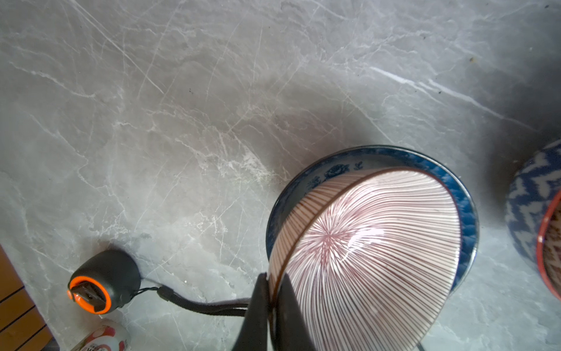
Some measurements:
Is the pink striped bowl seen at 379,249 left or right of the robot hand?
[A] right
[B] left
[A] right
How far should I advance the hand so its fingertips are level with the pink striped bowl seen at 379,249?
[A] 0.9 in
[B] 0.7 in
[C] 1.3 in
[C] 1.3 in
